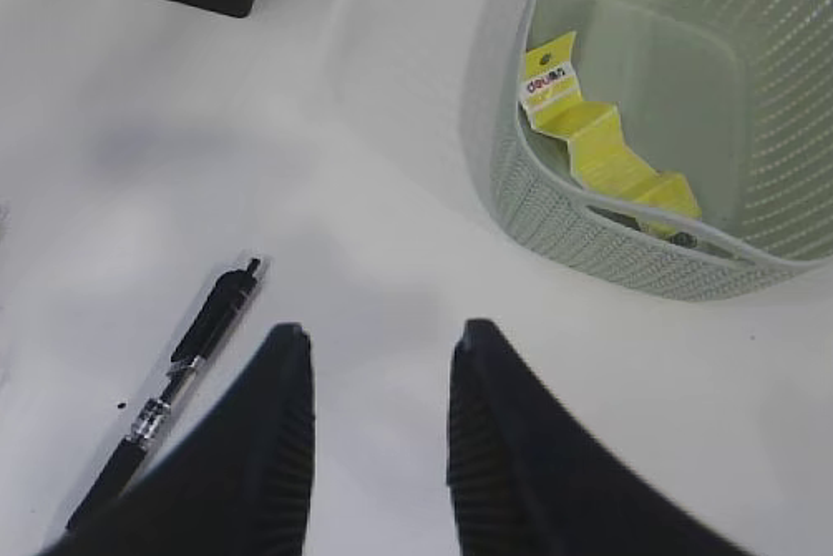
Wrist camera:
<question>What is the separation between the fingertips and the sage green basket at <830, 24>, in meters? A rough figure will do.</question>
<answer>approximately 0.38 m</answer>
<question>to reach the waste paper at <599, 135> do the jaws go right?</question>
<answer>yes</answer>
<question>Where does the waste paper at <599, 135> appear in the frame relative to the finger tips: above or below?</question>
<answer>above</answer>
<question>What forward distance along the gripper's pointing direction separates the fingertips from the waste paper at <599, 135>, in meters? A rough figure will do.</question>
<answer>approximately 0.29 m</answer>
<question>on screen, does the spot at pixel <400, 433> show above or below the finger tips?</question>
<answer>below</answer>
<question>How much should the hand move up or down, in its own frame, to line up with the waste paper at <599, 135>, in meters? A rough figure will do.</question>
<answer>down 0.08 m</answer>
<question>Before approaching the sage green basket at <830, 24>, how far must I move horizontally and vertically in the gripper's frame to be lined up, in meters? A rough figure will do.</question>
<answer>right 0.23 m; down 0.03 m</answer>
